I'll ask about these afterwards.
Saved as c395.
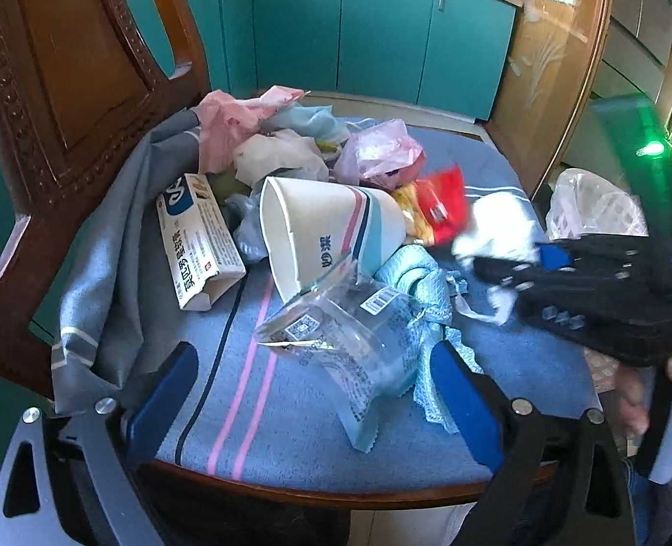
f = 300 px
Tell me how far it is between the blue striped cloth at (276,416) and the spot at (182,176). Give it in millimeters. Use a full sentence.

The vector from the blue striped cloth at (276,416) to the spot at (182,176) has a length of 222 mm.

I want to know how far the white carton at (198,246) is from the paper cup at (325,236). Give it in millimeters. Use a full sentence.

Going straight from the white carton at (198,246) to the paper cup at (325,236) covers 91 mm.

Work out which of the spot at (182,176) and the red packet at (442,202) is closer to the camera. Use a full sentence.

Of the red packet at (442,202) and the spot at (182,176), the one nearer the lens is the red packet at (442,202).

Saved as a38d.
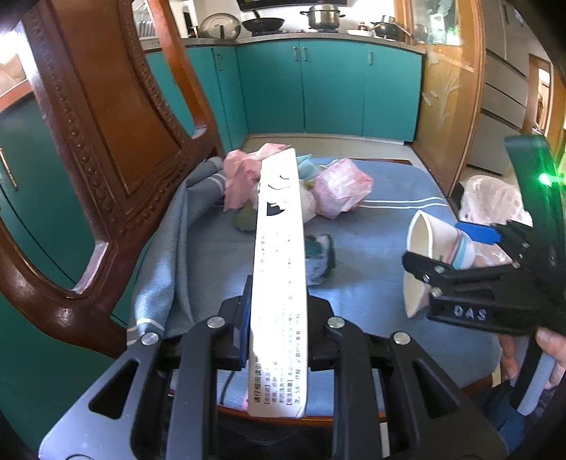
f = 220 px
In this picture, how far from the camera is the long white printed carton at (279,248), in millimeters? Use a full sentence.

Along the camera's viewing axis, the long white printed carton at (279,248) is 90 mm out.

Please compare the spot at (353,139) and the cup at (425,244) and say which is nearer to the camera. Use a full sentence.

In the comparison between the spot at (353,139) and the cup at (425,244), the closer to the camera is the cup at (425,244).

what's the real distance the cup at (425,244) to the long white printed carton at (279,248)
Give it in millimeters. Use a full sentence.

distance from the cup at (425,244) to the long white printed carton at (279,248) is roughly 136 mm

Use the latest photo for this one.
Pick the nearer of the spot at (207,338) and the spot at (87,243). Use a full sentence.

Between the spot at (207,338) and the spot at (87,243), the one closer to the camera is the spot at (207,338).

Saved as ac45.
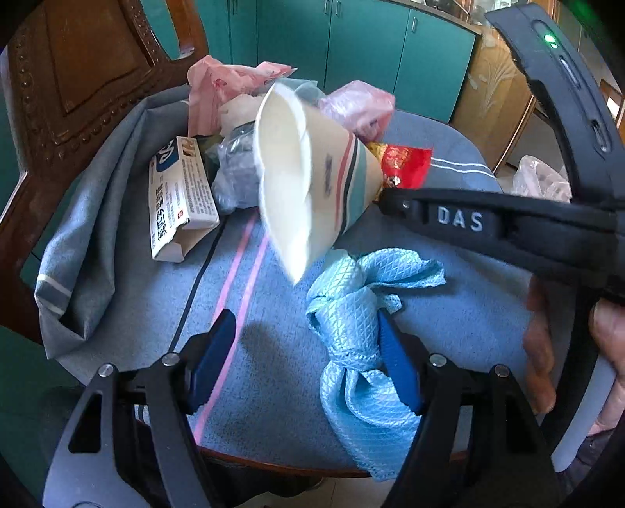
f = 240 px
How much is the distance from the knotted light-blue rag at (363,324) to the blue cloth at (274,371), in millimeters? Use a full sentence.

The knotted light-blue rag at (363,324) and the blue cloth at (274,371) are 52 mm apart.

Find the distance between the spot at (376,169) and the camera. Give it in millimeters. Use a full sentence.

In camera coordinates, the spot at (376,169) has a depth of 138 mm.

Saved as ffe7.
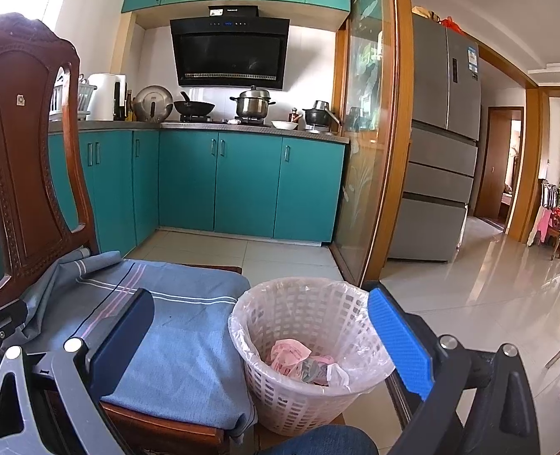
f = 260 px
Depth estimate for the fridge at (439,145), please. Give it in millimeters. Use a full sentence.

Seen from the camera, the fridge at (439,145) lies at a depth of 1458 mm.

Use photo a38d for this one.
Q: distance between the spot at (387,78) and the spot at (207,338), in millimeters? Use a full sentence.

Taking depth into account, the spot at (387,78) and the spot at (207,338) are 1626 mm apart.

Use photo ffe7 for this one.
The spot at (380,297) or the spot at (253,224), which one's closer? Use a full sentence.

Of the spot at (380,297) and the spot at (253,224), the one nearer the lens is the spot at (380,297).

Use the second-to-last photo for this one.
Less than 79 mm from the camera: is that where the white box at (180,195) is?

no

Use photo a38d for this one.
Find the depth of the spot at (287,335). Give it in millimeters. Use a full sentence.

Along the camera's viewing axis, the spot at (287,335) is 70 mm out.

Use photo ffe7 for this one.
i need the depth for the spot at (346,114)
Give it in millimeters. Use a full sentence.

The camera's distance to the spot at (346,114) comes out to 1721 mm.

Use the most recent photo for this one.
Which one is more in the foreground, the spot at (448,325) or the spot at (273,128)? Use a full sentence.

Looking at the spot at (448,325) and the spot at (273,128), what sits nearer the lens is the spot at (448,325).

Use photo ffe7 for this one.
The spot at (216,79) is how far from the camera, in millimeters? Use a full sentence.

The photo places the spot at (216,79) at a depth of 1828 mm.

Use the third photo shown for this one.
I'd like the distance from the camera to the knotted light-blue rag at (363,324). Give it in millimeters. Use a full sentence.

In camera coordinates, the knotted light-blue rag at (363,324) has a depth of 104 mm.

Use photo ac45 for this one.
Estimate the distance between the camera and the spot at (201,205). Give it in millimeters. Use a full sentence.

From the lens, the spot at (201,205) is about 141 mm away.

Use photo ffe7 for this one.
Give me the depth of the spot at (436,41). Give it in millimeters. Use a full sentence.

The camera's distance to the spot at (436,41) comes out to 1197 mm.

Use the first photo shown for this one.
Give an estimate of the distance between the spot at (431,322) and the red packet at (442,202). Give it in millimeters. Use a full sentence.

The distance from the spot at (431,322) to the red packet at (442,202) is 81 mm.

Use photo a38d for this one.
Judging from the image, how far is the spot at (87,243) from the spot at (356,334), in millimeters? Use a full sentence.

The real-world distance between the spot at (87,243) and the spot at (356,334) is approximately 537 mm.

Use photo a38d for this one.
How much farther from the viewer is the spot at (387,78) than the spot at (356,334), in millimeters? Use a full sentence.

The spot at (387,78) is more remote from the camera than the spot at (356,334) by 980 mm.

